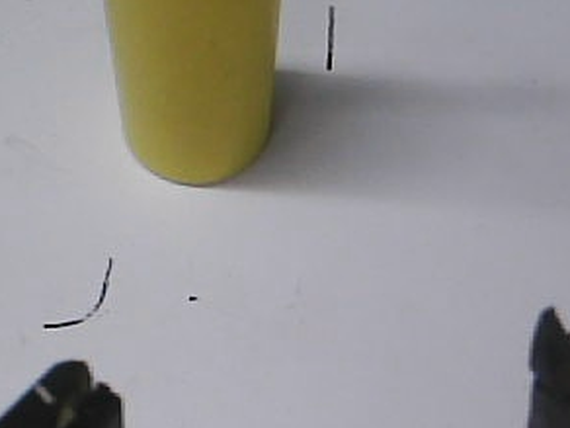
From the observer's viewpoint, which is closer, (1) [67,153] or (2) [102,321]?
(2) [102,321]

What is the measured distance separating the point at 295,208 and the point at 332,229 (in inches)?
0.71

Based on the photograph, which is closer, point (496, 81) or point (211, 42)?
point (211, 42)

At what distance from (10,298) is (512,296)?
19.7 centimetres

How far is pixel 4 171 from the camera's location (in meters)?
0.400

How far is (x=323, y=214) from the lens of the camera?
1.315ft

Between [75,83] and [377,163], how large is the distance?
13.8 cm

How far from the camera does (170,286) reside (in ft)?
1.249

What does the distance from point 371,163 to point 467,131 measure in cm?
4.7

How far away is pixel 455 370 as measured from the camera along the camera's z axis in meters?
0.371

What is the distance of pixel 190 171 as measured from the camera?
0.392m

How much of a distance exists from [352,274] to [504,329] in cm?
6.3

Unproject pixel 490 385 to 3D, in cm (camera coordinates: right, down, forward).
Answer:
(7.8, 6.5, 36.9)

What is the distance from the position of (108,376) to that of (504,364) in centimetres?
15.0

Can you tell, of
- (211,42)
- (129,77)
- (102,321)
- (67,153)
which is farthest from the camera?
(67,153)

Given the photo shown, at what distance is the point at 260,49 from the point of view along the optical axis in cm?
34.2

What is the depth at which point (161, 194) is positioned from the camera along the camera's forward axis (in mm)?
400

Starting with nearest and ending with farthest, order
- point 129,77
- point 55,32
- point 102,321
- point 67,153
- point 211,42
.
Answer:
1. point 211,42
2. point 129,77
3. point 102,321
4. point 67,153
5. point 55,32

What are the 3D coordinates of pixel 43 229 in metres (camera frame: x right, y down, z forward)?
(-0.097, 0.006, 0.389)

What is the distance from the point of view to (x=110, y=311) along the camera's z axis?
374mm

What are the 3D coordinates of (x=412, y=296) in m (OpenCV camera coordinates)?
(0.051, 0.033, 0.385)

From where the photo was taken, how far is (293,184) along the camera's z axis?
0.407 metres

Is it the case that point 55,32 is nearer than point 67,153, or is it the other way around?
point 67,153
